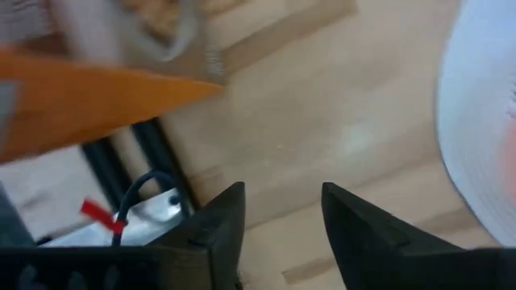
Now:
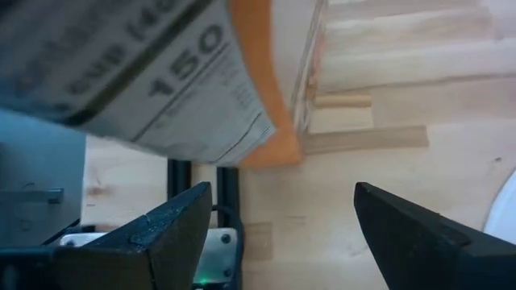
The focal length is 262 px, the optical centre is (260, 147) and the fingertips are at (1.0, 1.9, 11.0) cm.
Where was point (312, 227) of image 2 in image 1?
[260, 154]
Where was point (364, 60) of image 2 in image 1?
out of view
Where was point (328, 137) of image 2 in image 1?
[244, 44]
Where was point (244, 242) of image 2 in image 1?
[199, 194]
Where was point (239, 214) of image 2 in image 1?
[180, 171]
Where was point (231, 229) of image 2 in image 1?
[174, 189]
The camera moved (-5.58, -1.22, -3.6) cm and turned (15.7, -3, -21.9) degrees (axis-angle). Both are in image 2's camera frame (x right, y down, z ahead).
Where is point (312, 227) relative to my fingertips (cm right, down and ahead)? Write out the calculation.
Same point in image 1: (260, 154)
Lens distortion: small
With the camera's turn undone = (260, 154) rotated by (-15.7, 3, 21.9) degrees = (257, 229)
Shift in x = 257 - 312 = -55 px
Pixels from centre = 257 - 260 = -3 px
Depth = (focal length * move right - pixels from centre * move ahead) / shift = (262 * (-5.58) - (-3) * (-3.6)) / (-55) = (-1461.96 - 10.8) / (-55) = -1472.76 / (-55) = 26.8 cm
Right of the camera = (x - centre x) * depth / focal length = (312 - 260) * 26.8 / 262 = 5.3 cm
Down from the camera = (y - centre y) * depth / focal length = (227 - 147) * 26.8 / 262 = 8.2 cm
From the fingertips = (right, down, depth) - fingertips = (5.3, 8.2, 26.8) - (1.0, 1.9, 11.0) = (4.3, 6.3, 15.8) cm
Between the fingers? no
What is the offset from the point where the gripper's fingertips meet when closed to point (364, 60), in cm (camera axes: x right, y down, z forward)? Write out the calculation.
Same point in image 1: out of view, so can't triangulate
Depth ≈ 29.6 cm
Right of the camera ≈ 11.9 cm
Down from the camera ≈ -9.9 cm
From the fingertips = (right, down, depth) - fingertips = (11.9, -9.9, 29.6) - (1.0, 1.9, 11.0) = (10.9, -11.8, 18.6) cm
Between the fingers? no
